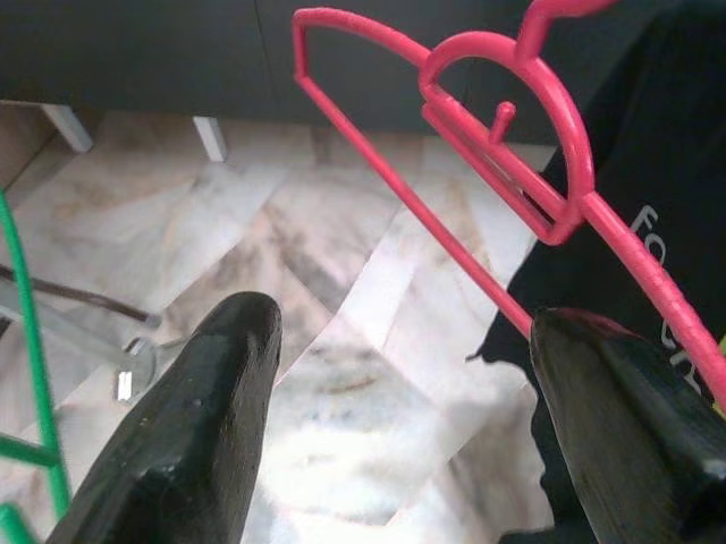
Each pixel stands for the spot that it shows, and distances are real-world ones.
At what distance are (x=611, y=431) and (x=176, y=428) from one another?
0.206 ft

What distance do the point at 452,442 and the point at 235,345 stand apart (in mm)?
831

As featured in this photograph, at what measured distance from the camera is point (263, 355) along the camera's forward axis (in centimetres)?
8.4

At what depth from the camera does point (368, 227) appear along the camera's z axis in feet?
3.611

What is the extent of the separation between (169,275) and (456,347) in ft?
2.148

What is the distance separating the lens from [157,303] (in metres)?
1.008

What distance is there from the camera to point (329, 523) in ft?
2.512

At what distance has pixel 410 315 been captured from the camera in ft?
3.177

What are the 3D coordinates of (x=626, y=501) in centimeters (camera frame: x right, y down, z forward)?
(3.8, 3.4, 6.7)

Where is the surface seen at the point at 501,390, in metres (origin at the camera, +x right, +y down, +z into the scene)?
(0.255, 0.226, 0.877)

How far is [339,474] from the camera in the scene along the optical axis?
806 millimetres

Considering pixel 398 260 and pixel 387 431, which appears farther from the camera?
pixel 398 260

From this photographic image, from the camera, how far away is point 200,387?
0.064 metres

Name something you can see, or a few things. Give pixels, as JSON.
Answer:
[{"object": "red hanger", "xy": [499, 171]}]

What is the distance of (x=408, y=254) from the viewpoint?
1.052 meters

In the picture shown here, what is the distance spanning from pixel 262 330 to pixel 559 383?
0.057 m

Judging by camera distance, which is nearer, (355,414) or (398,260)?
(355,414)

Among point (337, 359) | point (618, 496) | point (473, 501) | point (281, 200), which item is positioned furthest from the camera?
point (281, 200)
